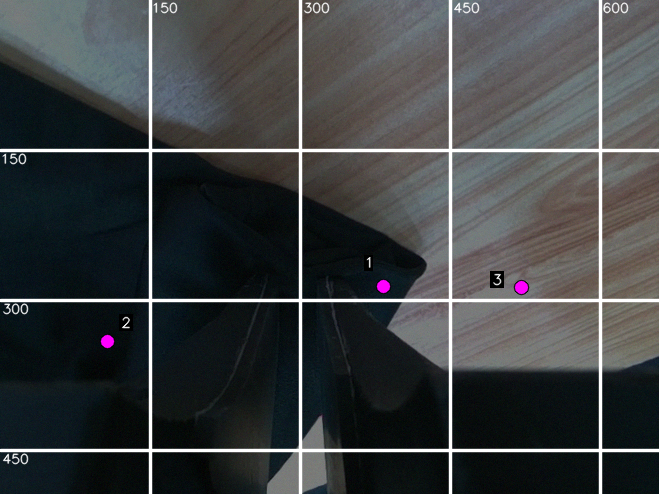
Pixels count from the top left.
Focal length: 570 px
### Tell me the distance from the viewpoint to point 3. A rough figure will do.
about 17 cm

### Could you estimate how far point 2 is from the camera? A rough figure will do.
about 17 cm

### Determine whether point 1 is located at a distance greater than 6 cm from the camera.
yes

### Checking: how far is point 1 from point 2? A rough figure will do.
about 8 cm

